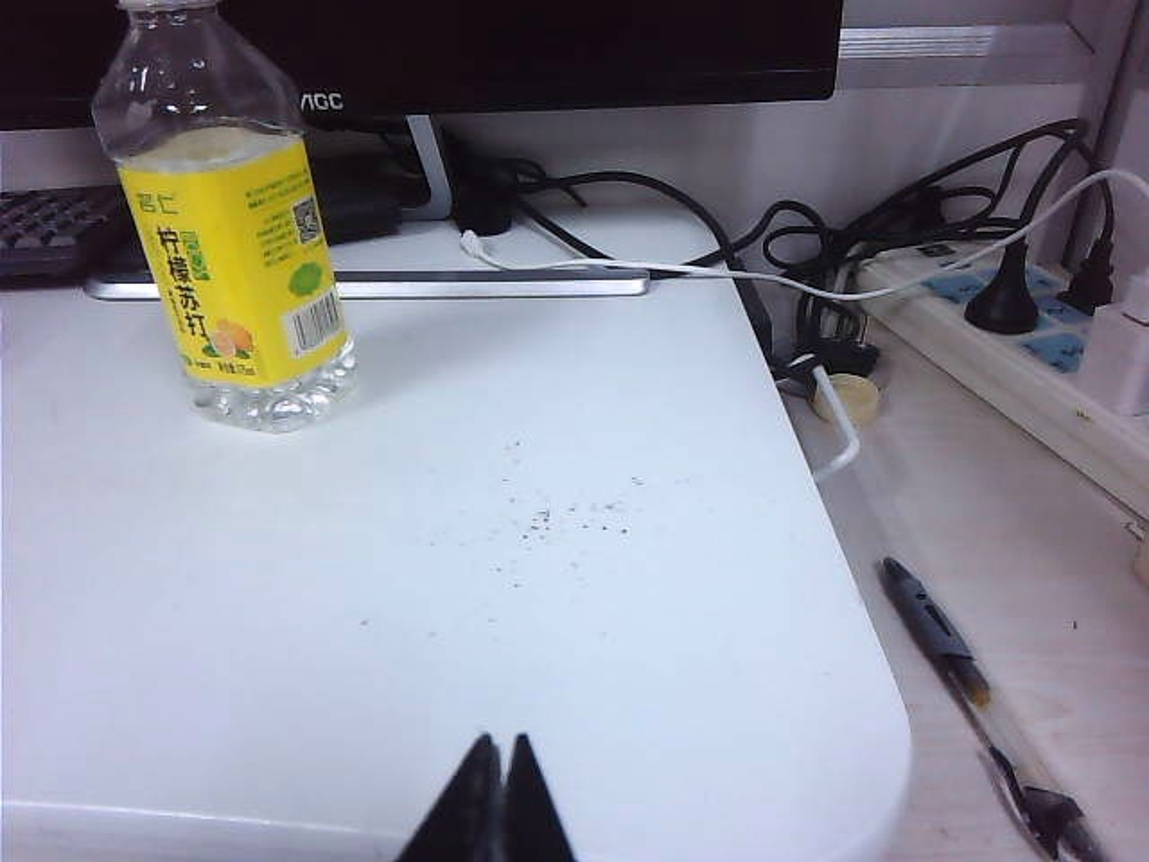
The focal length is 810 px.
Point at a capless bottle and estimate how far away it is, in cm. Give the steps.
Location: (227, 216)
Edge pixels: (141, 238), (311, 176)
Size in pixels = sqrt((311 - 141)^2 + (238 - 176)^2) = 181 px
True size: about 6.2 cm
Depth = focal length * true size / size in pixels = 810 * 6.2 / 181 = 27.7 cm
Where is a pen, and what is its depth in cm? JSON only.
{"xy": [952, 656], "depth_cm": 28.5}
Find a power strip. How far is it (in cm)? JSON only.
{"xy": [1024, 343], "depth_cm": 42.3}
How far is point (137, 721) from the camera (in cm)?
21.5
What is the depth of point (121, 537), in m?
0.28
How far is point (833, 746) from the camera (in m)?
0.20
